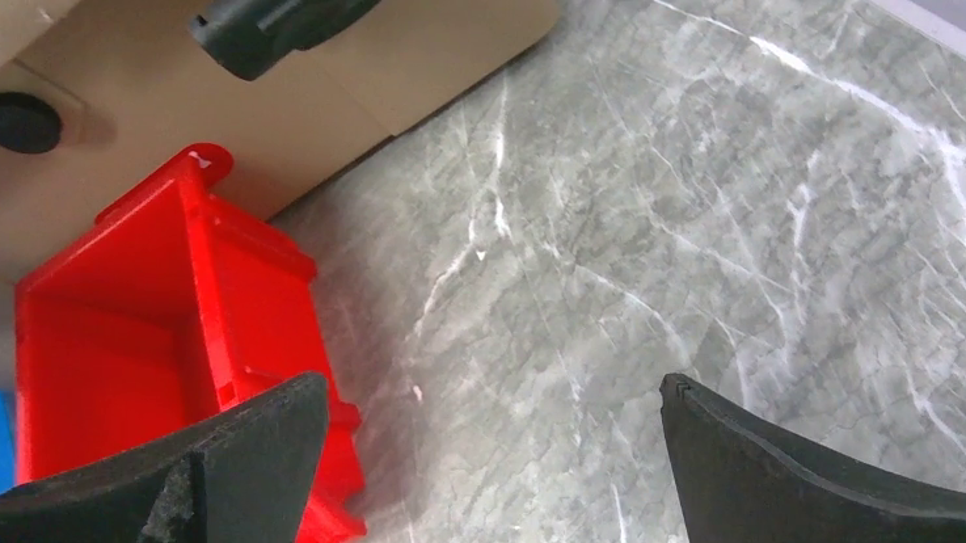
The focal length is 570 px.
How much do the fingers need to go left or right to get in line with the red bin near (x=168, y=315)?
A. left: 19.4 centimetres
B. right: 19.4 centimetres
A
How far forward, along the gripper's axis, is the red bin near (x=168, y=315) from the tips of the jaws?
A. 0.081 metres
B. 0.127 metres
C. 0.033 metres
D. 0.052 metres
B
